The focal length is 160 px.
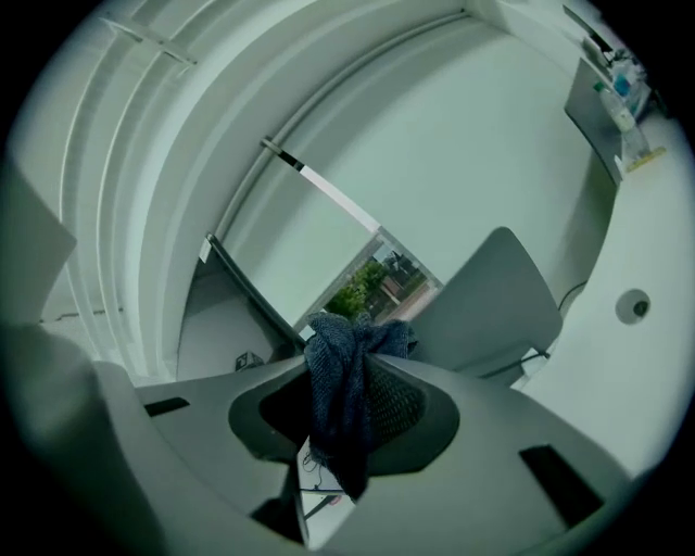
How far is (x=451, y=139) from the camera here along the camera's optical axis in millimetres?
408

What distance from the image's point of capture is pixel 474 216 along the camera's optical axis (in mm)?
422

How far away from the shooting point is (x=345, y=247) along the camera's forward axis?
54.4cm

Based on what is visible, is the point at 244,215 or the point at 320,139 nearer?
the point at 320,139

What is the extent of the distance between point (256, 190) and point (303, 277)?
0.453 metres

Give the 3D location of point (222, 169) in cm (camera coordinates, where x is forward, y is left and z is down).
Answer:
(51.1, 51.5, -43.7)

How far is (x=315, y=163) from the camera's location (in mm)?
545

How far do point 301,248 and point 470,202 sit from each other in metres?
0.596

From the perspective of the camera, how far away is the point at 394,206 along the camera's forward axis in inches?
19.21

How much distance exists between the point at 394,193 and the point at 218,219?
0.816m

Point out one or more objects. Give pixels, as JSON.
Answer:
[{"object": "dark blue woolly cloth", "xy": [341, 390]}]

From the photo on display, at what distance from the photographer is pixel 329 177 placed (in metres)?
0.536

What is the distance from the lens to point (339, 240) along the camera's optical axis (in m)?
0.549

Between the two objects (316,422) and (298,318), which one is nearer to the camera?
(316,422)

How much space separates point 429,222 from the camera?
0.463m

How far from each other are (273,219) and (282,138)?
35.3 cm

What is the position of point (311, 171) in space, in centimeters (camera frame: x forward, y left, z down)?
(55.2, 13.6, -39.6)
